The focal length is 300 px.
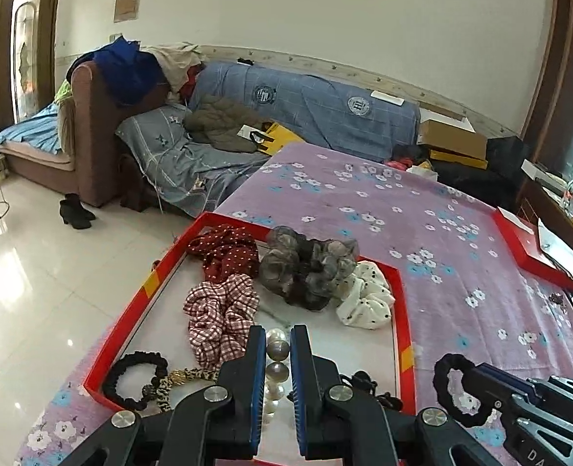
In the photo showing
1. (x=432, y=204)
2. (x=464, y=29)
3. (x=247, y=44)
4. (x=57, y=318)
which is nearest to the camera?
(x=432, y=204)

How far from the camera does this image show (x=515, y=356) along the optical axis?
305 mm

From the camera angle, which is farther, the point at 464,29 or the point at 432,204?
the point at 464,29

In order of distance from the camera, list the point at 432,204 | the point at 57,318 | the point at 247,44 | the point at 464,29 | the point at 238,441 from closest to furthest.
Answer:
1. the point at 238,441
2. the point at 432,204
3. the point at 57,318
4. the point at 464,29
5. the point at 247,44

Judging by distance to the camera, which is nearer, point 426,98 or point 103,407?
point 103,407

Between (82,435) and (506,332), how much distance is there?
0.52 metres

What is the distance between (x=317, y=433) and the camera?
0.209ft

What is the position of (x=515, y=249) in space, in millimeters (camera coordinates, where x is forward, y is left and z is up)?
(539, -523, -25)

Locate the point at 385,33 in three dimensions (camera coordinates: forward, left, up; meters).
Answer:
(1.526, -0.629, 1.277)

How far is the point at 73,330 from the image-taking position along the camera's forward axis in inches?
38.27

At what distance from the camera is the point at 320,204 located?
1.731ft

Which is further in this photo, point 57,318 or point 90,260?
point 90,260

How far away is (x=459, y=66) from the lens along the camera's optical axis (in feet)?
4.81

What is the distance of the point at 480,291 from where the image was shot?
411mm

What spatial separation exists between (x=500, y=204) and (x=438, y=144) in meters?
0.46

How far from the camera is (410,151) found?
1.46 meters

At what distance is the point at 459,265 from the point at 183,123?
5.499ft

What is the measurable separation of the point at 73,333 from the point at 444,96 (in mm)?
2370

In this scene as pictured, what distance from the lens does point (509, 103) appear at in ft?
4.71

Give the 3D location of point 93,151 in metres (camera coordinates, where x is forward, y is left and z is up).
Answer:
(1.394, 1.074, 0.480)

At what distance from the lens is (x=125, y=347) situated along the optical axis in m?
0.22

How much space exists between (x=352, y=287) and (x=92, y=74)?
1604 mm

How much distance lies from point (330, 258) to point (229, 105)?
1.67 metres
